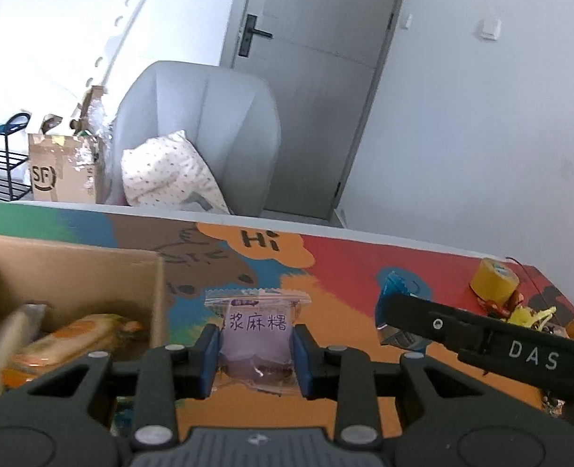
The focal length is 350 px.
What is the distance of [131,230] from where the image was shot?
1.409 feet

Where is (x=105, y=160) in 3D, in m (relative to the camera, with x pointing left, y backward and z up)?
(0.928, -1.609, 0.387)

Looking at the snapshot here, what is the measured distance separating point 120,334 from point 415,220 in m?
1.370

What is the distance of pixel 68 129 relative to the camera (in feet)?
4.655

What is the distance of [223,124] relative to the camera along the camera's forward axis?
97.7 cm

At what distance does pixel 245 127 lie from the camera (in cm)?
97.1

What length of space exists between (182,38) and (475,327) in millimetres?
1852

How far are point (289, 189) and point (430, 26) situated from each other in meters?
1.252

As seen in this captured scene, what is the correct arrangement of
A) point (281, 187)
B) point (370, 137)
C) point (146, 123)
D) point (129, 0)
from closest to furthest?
point (146, 123) < point (129, 0) < point (370, 137) < point (281, 187)

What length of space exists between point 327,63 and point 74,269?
182.9cm

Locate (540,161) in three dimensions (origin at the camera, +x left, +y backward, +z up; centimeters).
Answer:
(-74.2, -81.0, 21.5)

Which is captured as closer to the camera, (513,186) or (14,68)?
(513,186)

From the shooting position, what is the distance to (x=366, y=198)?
185.5 cm

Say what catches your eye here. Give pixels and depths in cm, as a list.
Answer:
- table [354, 273]: 48.2 cm
- open cardboard box [72, 273]: 22.7 cm
- spotted cushion [166, 174]: 87.8 cm

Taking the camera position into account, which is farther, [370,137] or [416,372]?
[370,137]

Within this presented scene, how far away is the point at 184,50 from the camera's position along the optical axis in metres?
1.572

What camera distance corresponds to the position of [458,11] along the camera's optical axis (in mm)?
1136

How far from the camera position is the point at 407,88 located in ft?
5.074
